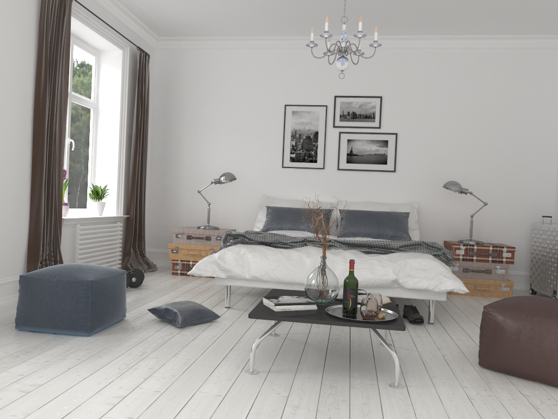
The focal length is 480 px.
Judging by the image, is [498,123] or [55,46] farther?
[498,123]

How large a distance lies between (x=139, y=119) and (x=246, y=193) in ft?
5.26

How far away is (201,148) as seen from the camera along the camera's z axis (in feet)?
21.0

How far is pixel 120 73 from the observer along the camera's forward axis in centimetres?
568

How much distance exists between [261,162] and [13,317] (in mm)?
3555

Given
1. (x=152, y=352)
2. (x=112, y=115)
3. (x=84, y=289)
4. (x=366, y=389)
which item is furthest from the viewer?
(x=112, y=115)

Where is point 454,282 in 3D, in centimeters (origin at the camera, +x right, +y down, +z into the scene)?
(131, 54, 361)

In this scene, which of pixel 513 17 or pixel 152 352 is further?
pixel 513 17

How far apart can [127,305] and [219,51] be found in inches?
147

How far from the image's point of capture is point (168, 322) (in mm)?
3531

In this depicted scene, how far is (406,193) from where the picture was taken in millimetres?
6013

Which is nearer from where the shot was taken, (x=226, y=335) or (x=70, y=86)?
(x=226, y=335)

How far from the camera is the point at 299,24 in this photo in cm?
570

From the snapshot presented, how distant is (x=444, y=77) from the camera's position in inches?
234

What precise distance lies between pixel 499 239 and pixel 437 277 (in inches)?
104

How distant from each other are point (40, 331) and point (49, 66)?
233 cm

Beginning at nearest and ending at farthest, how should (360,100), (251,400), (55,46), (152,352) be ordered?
(251,400), (152,352), (55,46), (360,100)

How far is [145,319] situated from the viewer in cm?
358

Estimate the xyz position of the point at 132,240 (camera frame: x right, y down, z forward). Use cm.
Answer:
(-175, 37, 577)

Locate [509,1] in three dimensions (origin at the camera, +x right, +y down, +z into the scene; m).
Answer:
(2.31, -2.08, 4.85)

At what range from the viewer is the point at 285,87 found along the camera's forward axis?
623 cm

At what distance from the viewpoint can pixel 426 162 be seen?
597 cm

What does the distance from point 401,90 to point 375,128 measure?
1.85 feet
